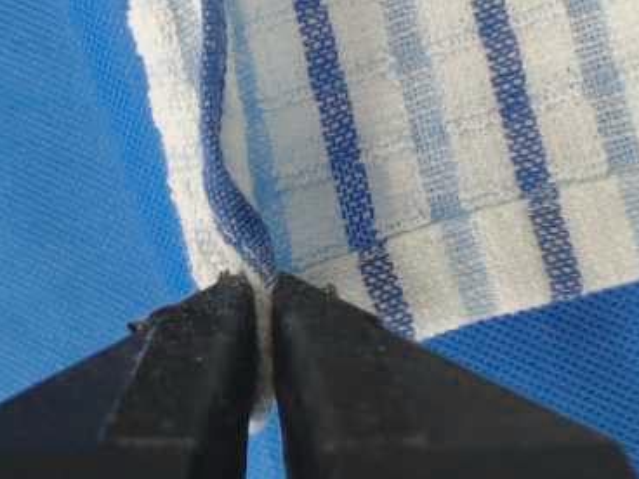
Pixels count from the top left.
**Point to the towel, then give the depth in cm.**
473,73, 19.2 cm

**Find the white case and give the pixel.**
not in view

